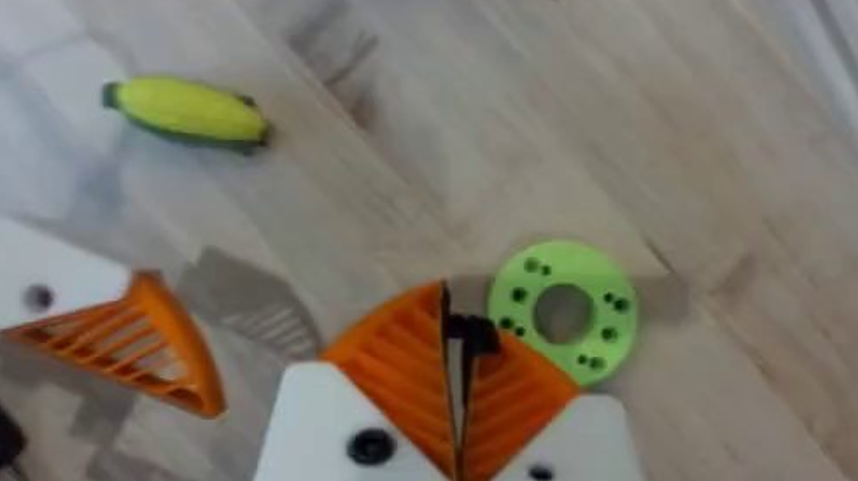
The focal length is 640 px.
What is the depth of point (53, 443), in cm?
39.7
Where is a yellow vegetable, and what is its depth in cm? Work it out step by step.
Position in the image: (186, 107)
Opposite edges: (102, 94), (271, 128)
Apparent span = sqrt((271 - 102)^2 + (128 - 94)^2) = 172 px
Physical span: about 9.6 cm
Distance = focal length * physical span / apparent span = 640 * 9.6 / 172 = 35.7 cm
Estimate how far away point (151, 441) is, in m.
0.40
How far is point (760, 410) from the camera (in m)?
0.39
